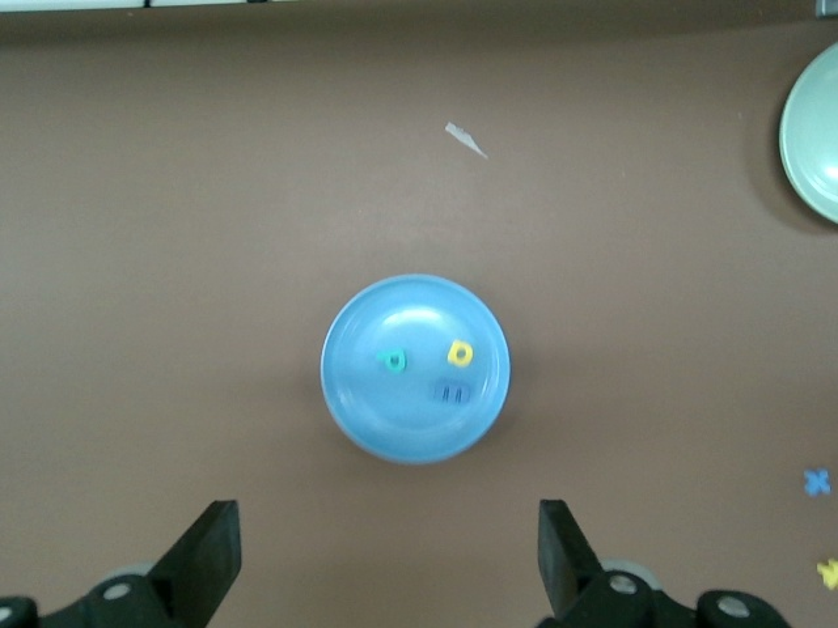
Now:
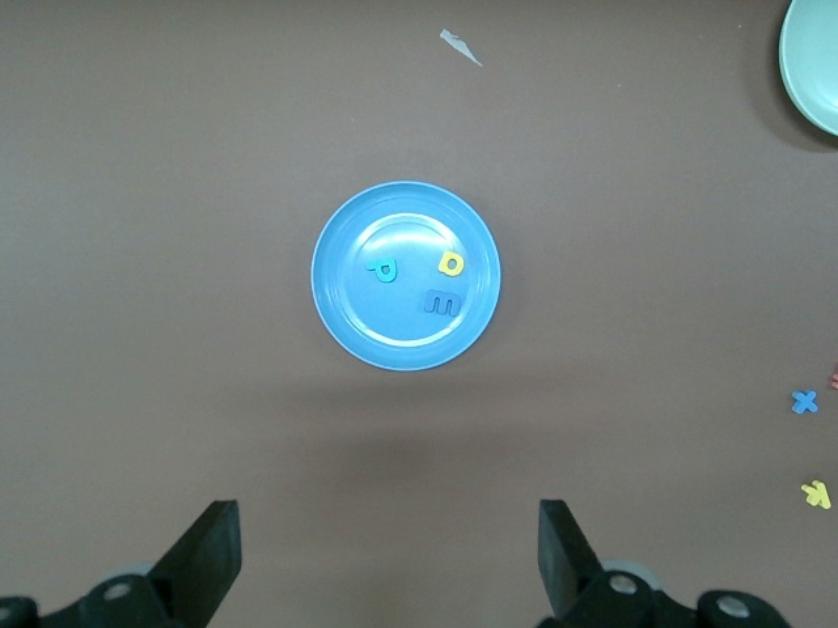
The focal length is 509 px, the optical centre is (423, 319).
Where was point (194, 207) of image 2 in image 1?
[203, 300]
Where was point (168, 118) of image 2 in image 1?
[176, 214]
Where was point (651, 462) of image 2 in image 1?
[663, 543]
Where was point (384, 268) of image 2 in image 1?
[393, 359]
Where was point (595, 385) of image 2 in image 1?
[605, 468]
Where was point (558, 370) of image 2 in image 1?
[568, 455]
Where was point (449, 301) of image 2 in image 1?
[459, 391]
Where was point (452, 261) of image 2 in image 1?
[461, 350]
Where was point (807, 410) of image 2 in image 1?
[819, 490]
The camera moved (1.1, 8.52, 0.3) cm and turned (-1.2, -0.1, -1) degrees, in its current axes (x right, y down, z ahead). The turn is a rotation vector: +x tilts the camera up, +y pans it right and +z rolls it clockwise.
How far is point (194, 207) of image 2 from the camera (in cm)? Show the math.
Match in image 1: (203, 300)
Lens distortion: small
With the camera's turn undone = (203, 300) rotated by (1.2, 0.1, 1) degrees = (204, 286)
Disparity in y = 286 − 207 = 79 px
Pixels from centre = 286 − 319 = -33 px
Depth = (focal length × move down − pixels from centre × move ahead) / disparity = (509 × 8.52 − (-33) × 0.3) / 79 = (4336.68 − (-9.9)) / 79 = 4346.58 / 79 = 55.0 cm
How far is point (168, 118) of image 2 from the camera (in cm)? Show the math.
Match in image 1: (176, 214)
Lens distortion: small
With the camera's turn undone = (176, 214) rotated by (1.2, 0.1, 1) degrees = (178, 199)
Disparity in y = 199 − 118 = 81 px
Pixels from centre = 199 − 319 = -120 px
Depth = (focal length × move down − pixels from centre × move ahead) / disparity = (509 × 8.52 − (-120) × 0.3) / 81 = (4336.68 − (-36)) / 81 = 4372.68 / 81 = 54.0 cm
